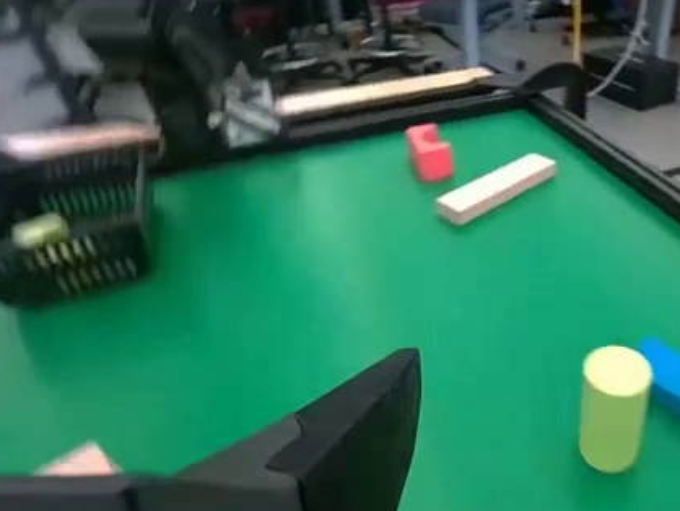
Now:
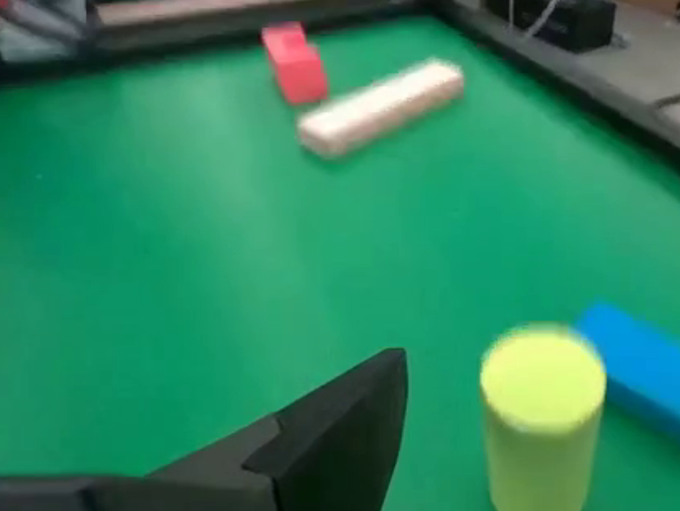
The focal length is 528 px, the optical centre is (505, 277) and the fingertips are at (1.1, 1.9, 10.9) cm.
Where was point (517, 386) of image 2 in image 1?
[603, 373]
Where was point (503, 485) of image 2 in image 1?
[586, 433]
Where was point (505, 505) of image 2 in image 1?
[585, 446]
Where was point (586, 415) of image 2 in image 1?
[640, 390]
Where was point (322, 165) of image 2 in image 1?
[452, 229]
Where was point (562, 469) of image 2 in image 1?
[623, 423]
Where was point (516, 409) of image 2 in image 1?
[600, 385]
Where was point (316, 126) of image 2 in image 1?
[449, 200]
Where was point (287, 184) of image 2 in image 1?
[430, 243]
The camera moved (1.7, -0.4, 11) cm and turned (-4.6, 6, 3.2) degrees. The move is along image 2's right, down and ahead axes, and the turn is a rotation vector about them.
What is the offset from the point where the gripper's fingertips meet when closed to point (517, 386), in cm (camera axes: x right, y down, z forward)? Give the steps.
In image 1: (603, 373)
Lens distortion: small
With the camera's turn undone = (603, 373) rotated by (4.6, -6, -3.2) degrees = (550, 325)
Parallax in y = 325 − 386 = -61 px
Pixels from centre = 325 − 277 = 48 px
Depth = (focal length × move down − pixels from centre × move ahead) / parallax = (528 × (-0.4) − 48 × 11) / (-61) = (-211.2 − 528) / (-61) = -739.2 / (-61) = 12.1 cm
Right of the camera = (x − centre x) × depth / focal length = (517 − 505) × 12.1 / 528 = 0.3 cm
Down from the camera = (y − centre y) × depth / focal length = (386 − 277) × 12.1 / 528 = 2.5 cm
Offset = (right, down, depth) − fingertips = (0.3, 2.5, 12.1) − (1.1, 1.9, 10.9) = (-0.8, 0.6, 1.2) cm
If I closed now, would that point be between the fingertips? maybe
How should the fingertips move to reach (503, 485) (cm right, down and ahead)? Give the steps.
In image 1: (586, 433)
Lens distortion: small
With the camera's turn undone = (586, 433) rotated by (4.6, -6, -3.2) degrees = (536, 383)
Parallax in y = 383 − 485 = -102 px
Pixels from centre = 383 − 277 = 106 px
Depth = (focal length × move down − pixels from centre × move ahead) / parallax = (528 × (-0.4) − 106 × 11) / (-102) = (-211.2 − 1166) / (-102) = -1377.2 / (-102) = 13.5 cm
Right of the camera = (x − centre x) × depth / focal length = (503 − 505) × 13.5 / 528 = -0.1 cm
Down from the camera = (y − centre y) × depth / focal length = (485 − 277) × 13.5 / 528 = 5.3 cm
Offset = (right, down, depth) − fingertips = (-0.1, 5.3, 13.5) − (1.1, 1.9, 10.9) = (-1.2, 3.4, 2.6) cm
If I closed now, would that point be between the fingertips? no
